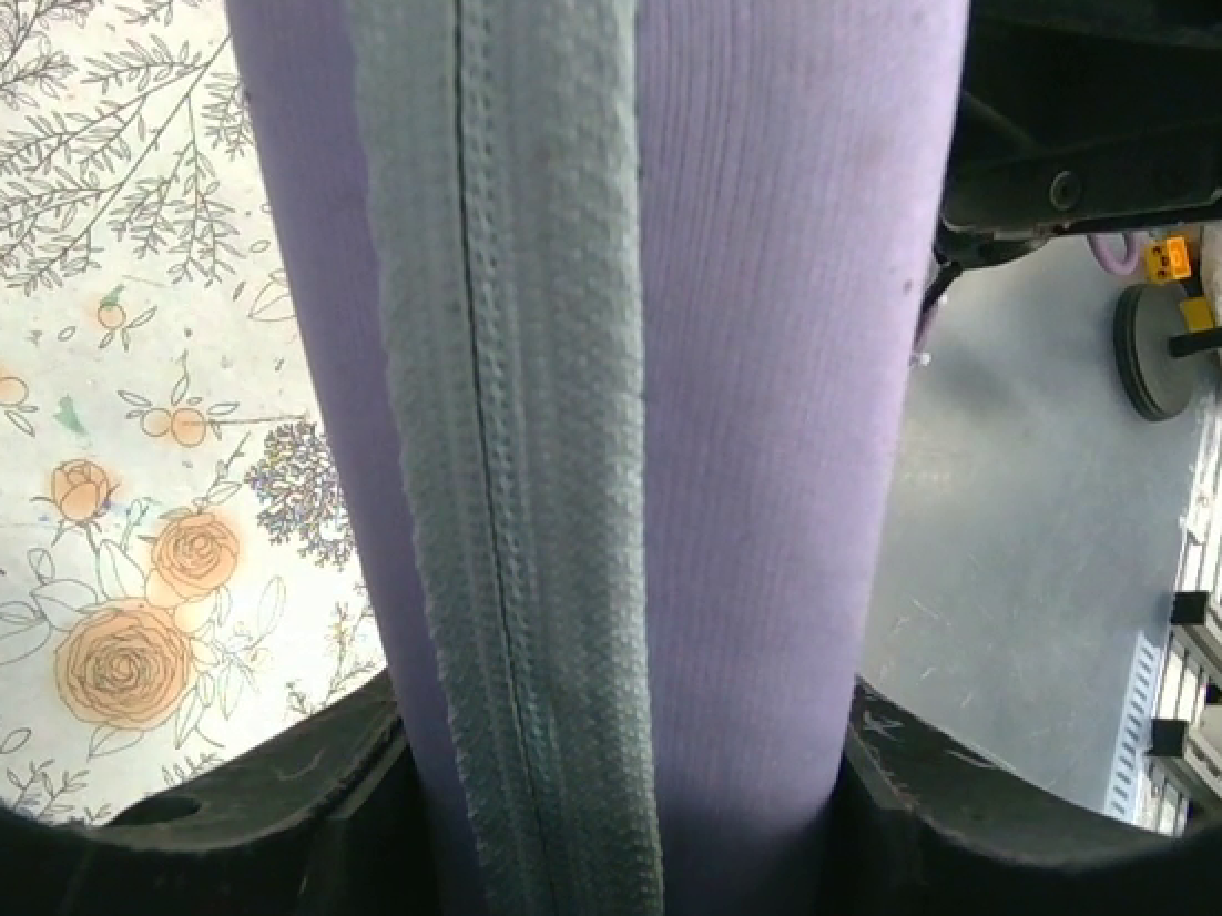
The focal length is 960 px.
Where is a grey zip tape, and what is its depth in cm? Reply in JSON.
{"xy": [493, 56], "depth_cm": 5.1}
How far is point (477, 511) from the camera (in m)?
0.061
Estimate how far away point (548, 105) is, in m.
0.051
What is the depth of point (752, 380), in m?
0.058
